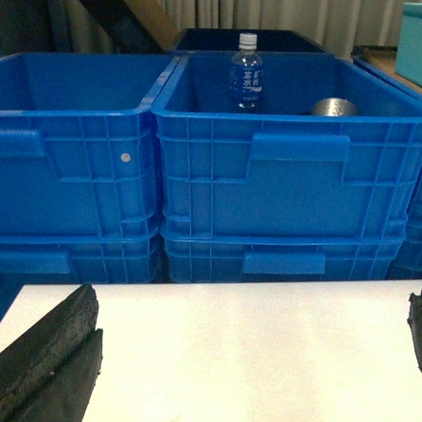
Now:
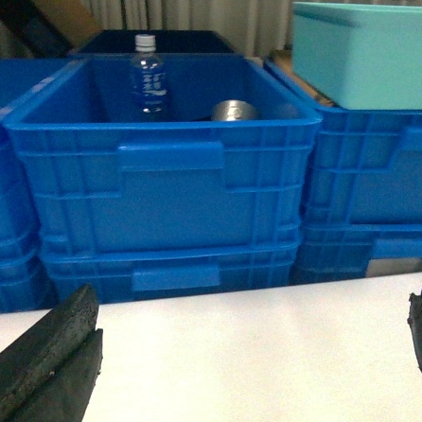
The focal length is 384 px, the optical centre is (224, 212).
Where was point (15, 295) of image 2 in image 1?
[136, 269]
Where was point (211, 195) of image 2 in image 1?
[329, 186]
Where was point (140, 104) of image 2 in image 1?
[237, 99]
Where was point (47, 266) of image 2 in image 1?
[167, 243]
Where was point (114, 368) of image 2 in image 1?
[234, 341]
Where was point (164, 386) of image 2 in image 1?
[283, 361]
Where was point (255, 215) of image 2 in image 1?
[368, 208]
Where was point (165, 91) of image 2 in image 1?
[261, 88]
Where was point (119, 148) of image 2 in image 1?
[253, 137]
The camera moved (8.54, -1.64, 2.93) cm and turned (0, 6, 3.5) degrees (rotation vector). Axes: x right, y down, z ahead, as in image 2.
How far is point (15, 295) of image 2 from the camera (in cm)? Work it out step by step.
In image 1: (136, 269)
Lens distortion: small
With the camera's turn undone = (136, 269) rotated by (0, -6, -3.5) degrees = (96, 277)
Shift in x = 96 - 15 = 81 px
Pixels from centre = 96 - 224 = -128 px
Depth = (focal length · move right - pixels from centre · move ahead) / shift = (384 · 8.54 - (-128) · 2.93) / 81 = (3279.36 - (-375.04)) / 81 = 3654.4 / 81 = 45.1 cm
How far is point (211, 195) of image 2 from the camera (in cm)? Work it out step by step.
In image 1: (329, 186)
Lens distortion: small
With the camera's turn undone = (329, 186) rotated by (0, -6, -3.5) degrees = (285, 182)
Shift in x = 285 - 211 = 74 px
Pixels from centre = 285 - 224 = 61 px
Depth = (focal length · move right - pixels from centre · move ahead) / shift = (384 · 8.54 - 61 · 2.93) / 74 = (3279.36 - 178.73) / 74 = 3100.63 / 74 = 41.9 cm
